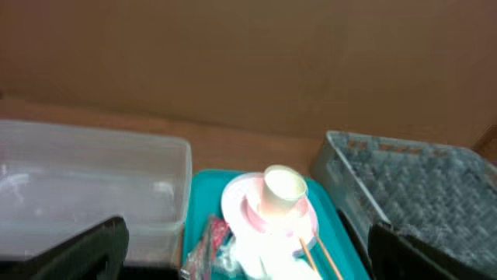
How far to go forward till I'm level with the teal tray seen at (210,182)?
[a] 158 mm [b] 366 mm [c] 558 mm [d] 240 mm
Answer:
[b] 366 mm
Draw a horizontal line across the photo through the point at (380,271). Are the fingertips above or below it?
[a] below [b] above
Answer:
[b] above
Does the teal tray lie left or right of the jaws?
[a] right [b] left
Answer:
[b] left
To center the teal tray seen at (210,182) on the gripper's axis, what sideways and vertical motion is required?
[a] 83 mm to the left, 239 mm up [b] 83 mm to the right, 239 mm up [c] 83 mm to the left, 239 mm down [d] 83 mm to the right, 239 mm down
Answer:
[c] 83 mm to the left, 239 mm down
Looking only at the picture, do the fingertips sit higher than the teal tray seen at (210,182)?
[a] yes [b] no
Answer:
[b] no
